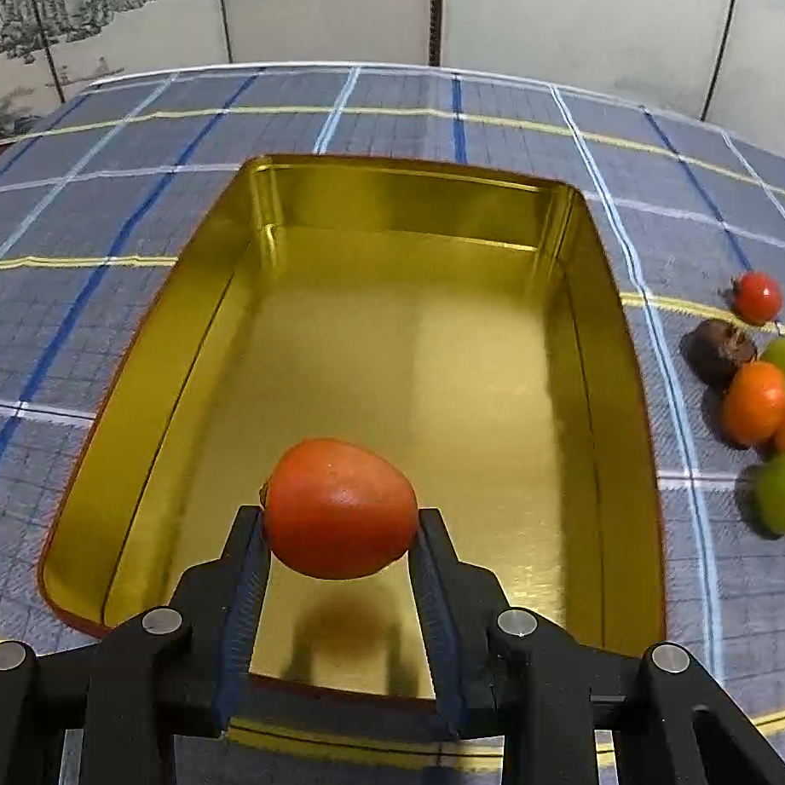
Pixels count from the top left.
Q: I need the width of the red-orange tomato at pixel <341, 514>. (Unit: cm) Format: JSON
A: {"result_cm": 3.3}
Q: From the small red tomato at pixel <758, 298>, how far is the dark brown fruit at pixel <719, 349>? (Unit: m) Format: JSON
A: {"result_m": 0.068}
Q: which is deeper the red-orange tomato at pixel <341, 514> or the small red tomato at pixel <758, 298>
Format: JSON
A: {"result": "small red tomato"}
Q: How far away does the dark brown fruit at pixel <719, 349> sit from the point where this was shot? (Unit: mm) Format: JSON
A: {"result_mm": 202}
